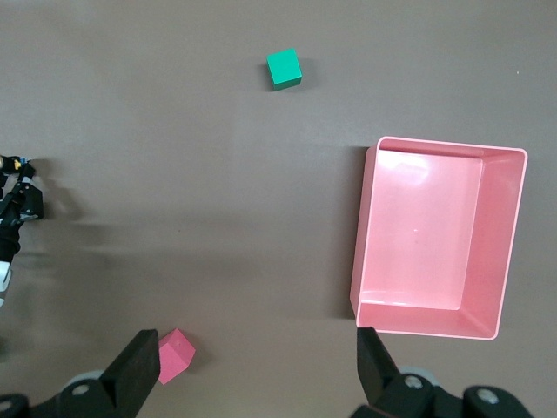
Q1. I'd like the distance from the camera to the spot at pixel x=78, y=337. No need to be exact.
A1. It's about 67 centimetres away.

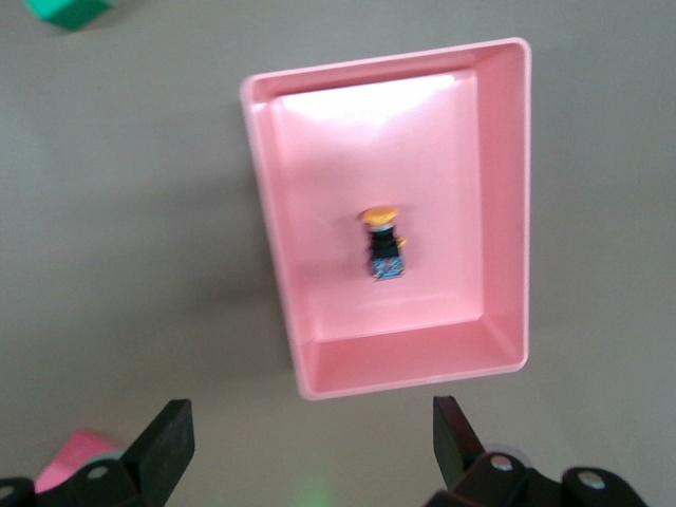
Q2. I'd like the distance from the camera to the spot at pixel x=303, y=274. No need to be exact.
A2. It's about 50 centimetres away.

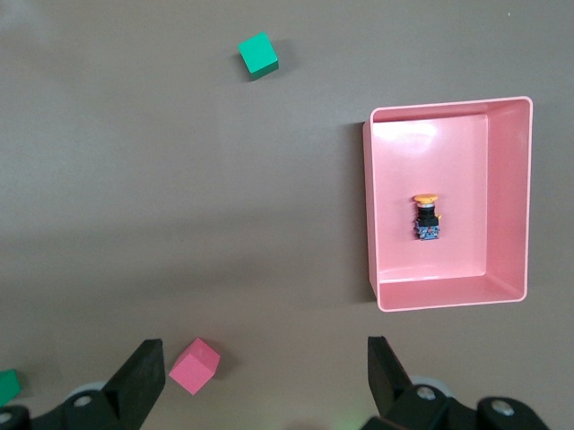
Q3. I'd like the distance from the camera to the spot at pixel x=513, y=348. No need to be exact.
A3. It's about 68 centimetres away.

